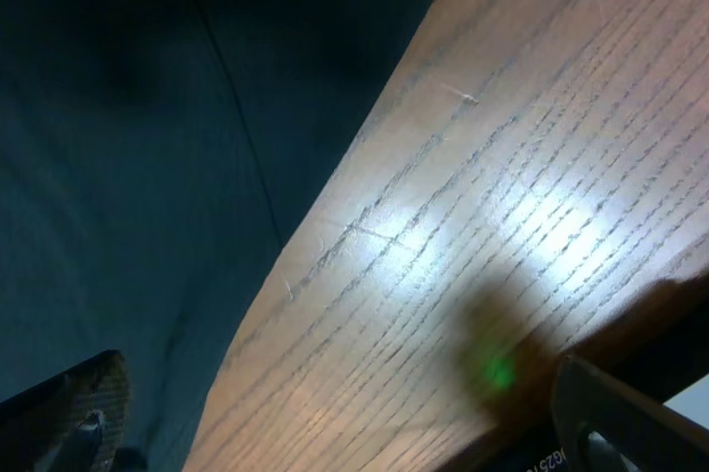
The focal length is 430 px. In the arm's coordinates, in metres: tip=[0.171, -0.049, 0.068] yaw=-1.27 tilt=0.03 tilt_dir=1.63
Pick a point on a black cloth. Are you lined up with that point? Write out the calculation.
Black cloth: pixel (150, 115)
Going straight down, the gripper lands at: (348, 231)
Gap right in the picture ≈ -0.072 m
Gap up in the picture ≈ 0.045 m
Picture right, in the arm's axes = (cos(yaw), sin(yaw)) = (cos(-1.27), sin(-1.27)) = (0.296, -0.955)
Picture up, in the arm's axes = (-sin(yaw), cos(yaw)) = (0.955, 0.296)
Move = gap right × picture right + gap up × picture up = -0.072 × (0.296, -0.955) + 0.045 × (0.955, 0.296) = (0.022, 0.082) m
New position = tip + move = (0.171, -0.049) + (0.022, 0.082) = (0.193, 0.033) m
Distance to move = √(0.022² + 0.082²) = 0.085 m
Lined up (within 0.02 m)? 0.085 ≥ 0.02, so no
